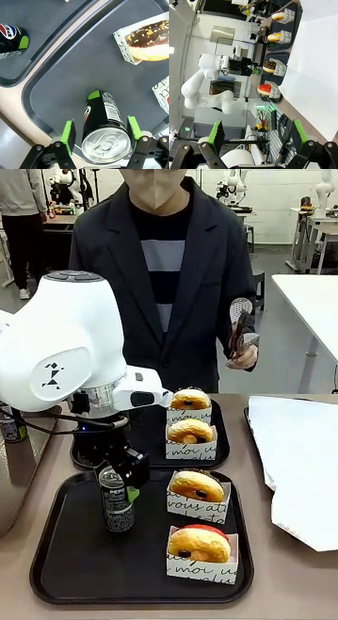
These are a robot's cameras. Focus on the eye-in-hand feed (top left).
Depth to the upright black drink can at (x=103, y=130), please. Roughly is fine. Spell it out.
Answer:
Eleven centimetres.
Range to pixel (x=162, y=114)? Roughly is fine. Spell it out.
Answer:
Twenty-four centimetres.
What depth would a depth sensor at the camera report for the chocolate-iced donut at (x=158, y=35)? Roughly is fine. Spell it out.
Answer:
Eleven centimetres.
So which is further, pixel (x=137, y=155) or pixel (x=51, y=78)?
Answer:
Pixel (x=51, y=78).
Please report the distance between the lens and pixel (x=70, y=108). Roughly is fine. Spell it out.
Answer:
Twenty-four centimetres.
